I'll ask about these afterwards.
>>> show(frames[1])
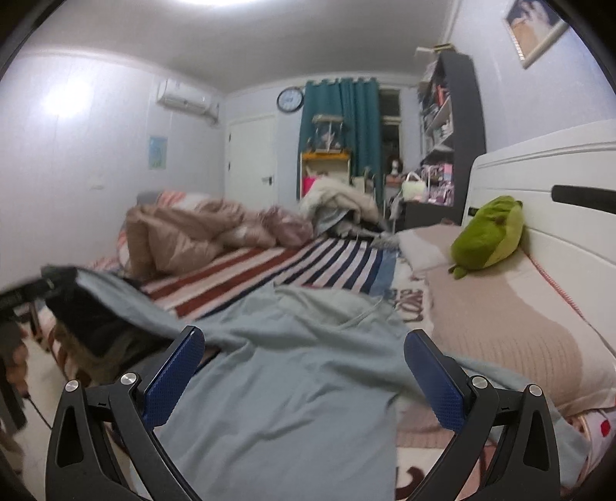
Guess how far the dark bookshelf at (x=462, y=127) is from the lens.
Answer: 1.21 m
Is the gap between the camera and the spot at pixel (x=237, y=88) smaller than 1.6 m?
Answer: no
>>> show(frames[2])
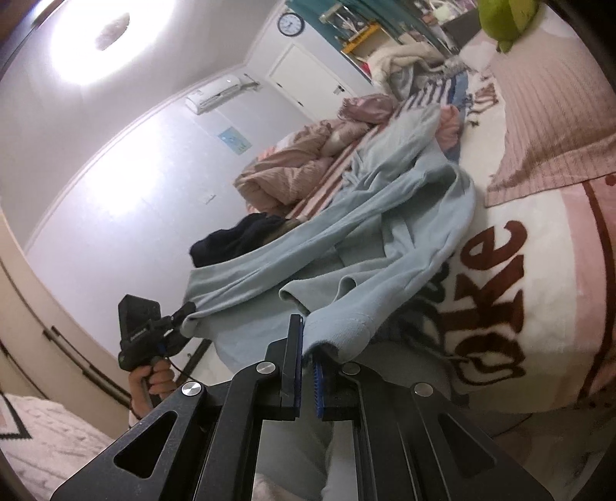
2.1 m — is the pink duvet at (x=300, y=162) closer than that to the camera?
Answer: yes
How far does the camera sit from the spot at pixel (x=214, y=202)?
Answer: 2.56 m
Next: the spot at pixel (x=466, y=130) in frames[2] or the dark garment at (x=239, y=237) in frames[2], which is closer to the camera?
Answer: the spot at pixel (x=466, y=130) in frames[2]
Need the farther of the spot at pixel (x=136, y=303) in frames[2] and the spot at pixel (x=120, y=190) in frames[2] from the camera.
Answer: the spot at pixel (x=120, y=190) in frames[2]
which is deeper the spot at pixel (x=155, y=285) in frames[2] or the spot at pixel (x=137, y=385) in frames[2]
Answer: the spot at pixel (x=155, y=285) in frames[2]
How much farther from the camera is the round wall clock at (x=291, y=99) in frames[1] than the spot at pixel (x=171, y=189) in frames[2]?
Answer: 0.68 m
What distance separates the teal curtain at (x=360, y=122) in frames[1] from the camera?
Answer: 2.76 m
